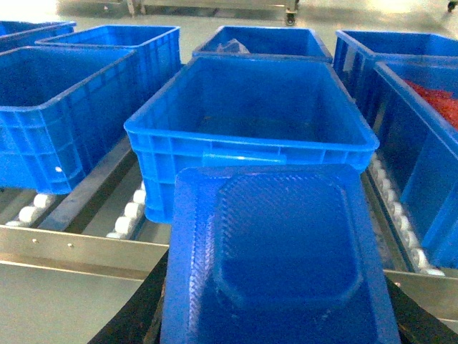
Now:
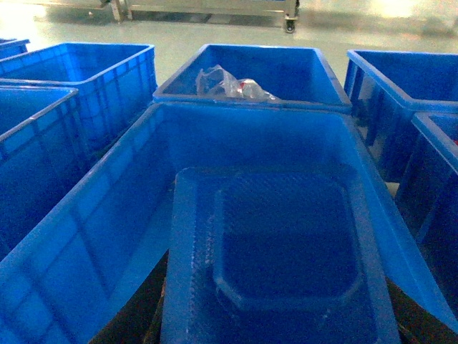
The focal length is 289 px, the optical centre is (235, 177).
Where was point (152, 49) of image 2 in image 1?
[178, 30]
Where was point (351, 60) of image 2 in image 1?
[338, 37]
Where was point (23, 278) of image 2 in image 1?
[150, 117]
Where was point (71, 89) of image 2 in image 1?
[131, 50]
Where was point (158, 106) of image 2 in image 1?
[197, 59]
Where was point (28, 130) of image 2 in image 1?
[113, 69]
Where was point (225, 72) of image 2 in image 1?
[240, 44]
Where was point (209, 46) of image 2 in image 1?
[224, 27]
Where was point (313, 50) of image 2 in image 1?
[308, 30]
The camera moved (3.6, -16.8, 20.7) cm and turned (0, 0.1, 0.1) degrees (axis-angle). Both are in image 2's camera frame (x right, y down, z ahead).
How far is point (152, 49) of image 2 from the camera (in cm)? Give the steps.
Same point in image 1: (178, 30)
Lens distortion: small
Corrected for the turn = (178, 30) rotated by (0, -0.1, -0.1) degrees = (177, 30)
Parallax in x = 177 − 152 = 25 px
Pixels from centre = 177 − 235 = -58 px
Depth = (focal length × move right − pixels from centre × move ahead) ÷ parallax = (289 × 3.6 − (-58) × 20.7) ÷ 25 = (1040.4 − (-1200.6)) ÷ 25 = 2241 ÷ 25 = 89.6 cm
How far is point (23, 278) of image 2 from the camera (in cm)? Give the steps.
Same point in image 1: (150, 117)
Lens distortion: small
Corrected for the turn = (150, 117) rotated by (0, -0.1, -0.1) degrees = (149, 117)
Parallax in y = 117 − 278 = -161 px
Pixels from centre = 117 − 177 = -60 px
Depth = (focal length × move down − pixels from centre × move ahead) ÷ parallax = (289 × (-16.8) − (-60) × 20.7) ÷ (-161) = (-4855.2 − (-1242)) ÷ (-161) = -3613.2 ÷ (-161) = 22.4 cm
